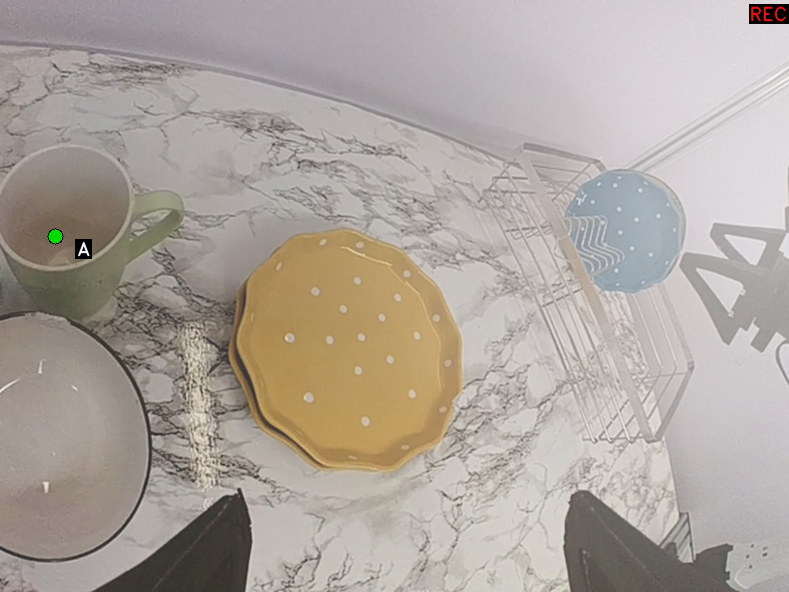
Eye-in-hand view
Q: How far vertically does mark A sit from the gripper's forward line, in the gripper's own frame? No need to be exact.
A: 4 centimetres up
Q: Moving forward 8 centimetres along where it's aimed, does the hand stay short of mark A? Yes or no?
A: Yes
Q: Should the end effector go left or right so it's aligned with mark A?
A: Left
